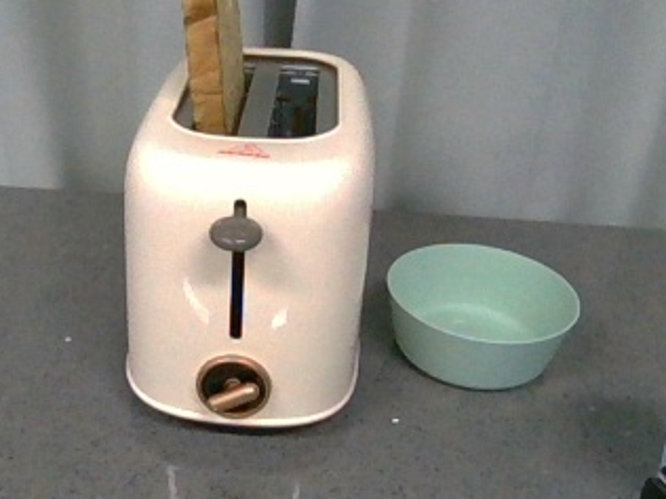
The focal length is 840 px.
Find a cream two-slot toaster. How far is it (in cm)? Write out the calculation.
Pixel: (249, 222)
Edges: (127, 237), (367, 237)
Apparent span = 367 - 127 = 240 px
Actual span ≈ 12.0 cm
Distance from the camera = focal length × actual span / apparent span = 840 × 12.0 / 240 = 42.0 cm
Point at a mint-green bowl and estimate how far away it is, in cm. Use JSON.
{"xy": [483, 316], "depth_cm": 58.4}
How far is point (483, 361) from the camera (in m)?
0.500
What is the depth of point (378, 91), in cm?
69.2
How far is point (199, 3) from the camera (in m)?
0.430
